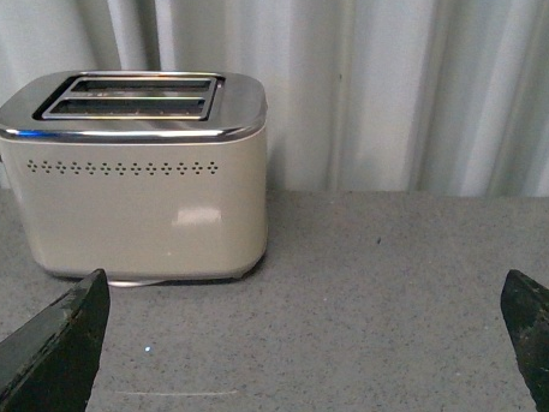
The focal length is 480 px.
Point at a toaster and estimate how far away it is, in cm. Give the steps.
Position in the image: (137, 168)
Endpoints: (7, 176), (264, 176)
Span in the image = 264 - 7 = 257 px
True span ≈ 23.7 cm
Depth = focal length · true span / span in the image = 480 · 23.7 / 257 = 44.3 cm
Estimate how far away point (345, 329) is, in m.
0.45
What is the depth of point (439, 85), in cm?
63.0
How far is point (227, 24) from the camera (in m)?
0.61
